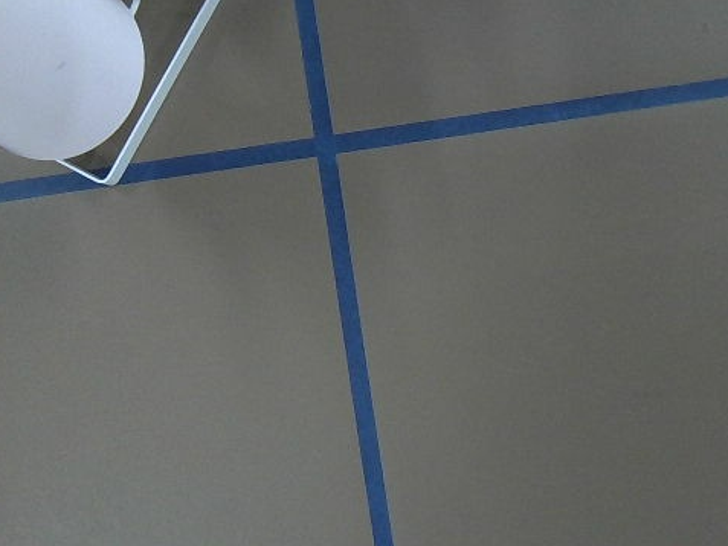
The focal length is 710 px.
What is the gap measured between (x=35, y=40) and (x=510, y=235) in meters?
0.237

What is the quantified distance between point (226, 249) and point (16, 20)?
0.556 ft

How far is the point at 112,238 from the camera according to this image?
0.368 metres

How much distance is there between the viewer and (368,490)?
37.4 centimetres

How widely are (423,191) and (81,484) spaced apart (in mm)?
234

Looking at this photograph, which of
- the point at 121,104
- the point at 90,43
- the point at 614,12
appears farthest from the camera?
the point at 614,12

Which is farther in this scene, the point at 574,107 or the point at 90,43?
the point at 574,107

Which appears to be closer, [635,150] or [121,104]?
[121,104]

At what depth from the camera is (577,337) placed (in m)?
0.371

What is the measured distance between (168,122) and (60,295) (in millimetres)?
105

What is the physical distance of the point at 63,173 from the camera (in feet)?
1.201

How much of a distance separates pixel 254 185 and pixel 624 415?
0.228 metres

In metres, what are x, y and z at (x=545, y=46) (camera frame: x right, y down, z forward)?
(0.094, -0.117, 0.364)

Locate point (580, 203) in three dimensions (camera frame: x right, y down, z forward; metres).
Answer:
(0.113, -0.036, 0.368)

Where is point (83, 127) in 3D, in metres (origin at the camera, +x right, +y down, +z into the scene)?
(-0.105, -0.055, 0.266)

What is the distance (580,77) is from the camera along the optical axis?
0.365 m

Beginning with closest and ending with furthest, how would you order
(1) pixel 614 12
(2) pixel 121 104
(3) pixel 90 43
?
(3) pixel 90 43, (2) pixel 121 104, (1) pixel 614 12

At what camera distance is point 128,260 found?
368 mm

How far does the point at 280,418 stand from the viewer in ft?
1.221

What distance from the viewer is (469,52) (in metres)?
0.364

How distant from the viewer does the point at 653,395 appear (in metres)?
0.372

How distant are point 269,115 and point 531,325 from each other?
0.175 m

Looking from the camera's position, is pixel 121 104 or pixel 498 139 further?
pixel 498 139
